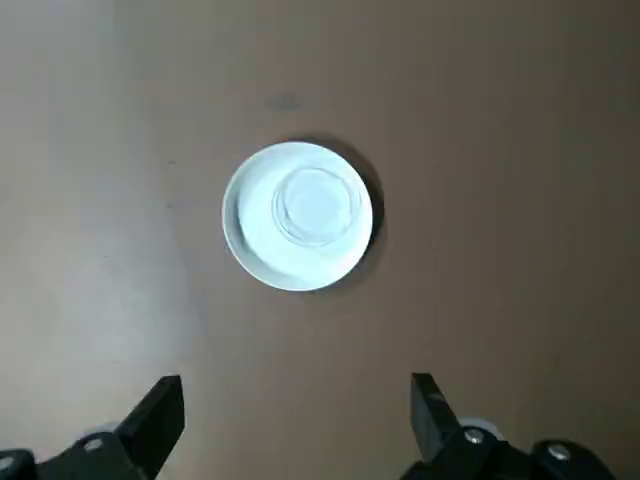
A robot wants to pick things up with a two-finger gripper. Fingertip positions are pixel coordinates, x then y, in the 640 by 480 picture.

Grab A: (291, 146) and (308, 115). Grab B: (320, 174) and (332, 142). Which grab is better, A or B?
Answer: B

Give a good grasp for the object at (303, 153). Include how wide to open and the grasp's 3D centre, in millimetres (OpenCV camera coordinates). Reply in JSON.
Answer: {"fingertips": [[306, 172], [323, 137]], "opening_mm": 47, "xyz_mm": [-8, -106, 474]}

